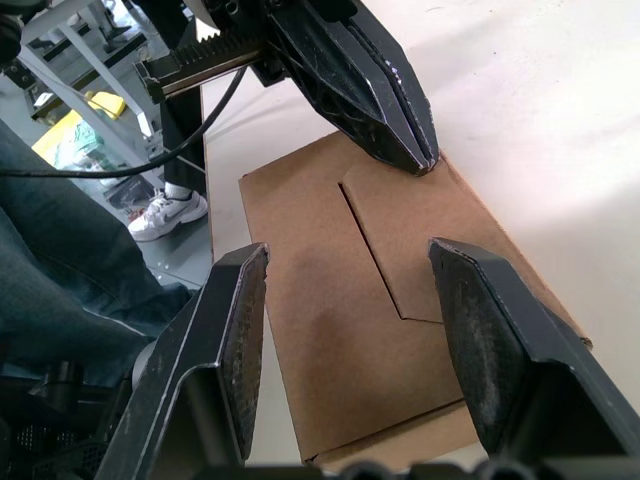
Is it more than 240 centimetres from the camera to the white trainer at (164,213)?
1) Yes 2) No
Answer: 2) No
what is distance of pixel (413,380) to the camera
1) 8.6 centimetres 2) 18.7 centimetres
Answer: 1) 8.6 centimetres
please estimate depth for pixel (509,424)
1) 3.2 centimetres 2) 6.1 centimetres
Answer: 2) 6.1 centimetres
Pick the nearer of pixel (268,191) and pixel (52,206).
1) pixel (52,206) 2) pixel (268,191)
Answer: 2) pixel (268,191)
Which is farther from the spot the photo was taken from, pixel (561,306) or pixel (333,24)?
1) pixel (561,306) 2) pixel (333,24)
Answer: 2) pixel (333,24)
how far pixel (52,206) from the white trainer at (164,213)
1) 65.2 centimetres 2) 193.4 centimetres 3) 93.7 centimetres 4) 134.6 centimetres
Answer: 1) 65.2 centimetres
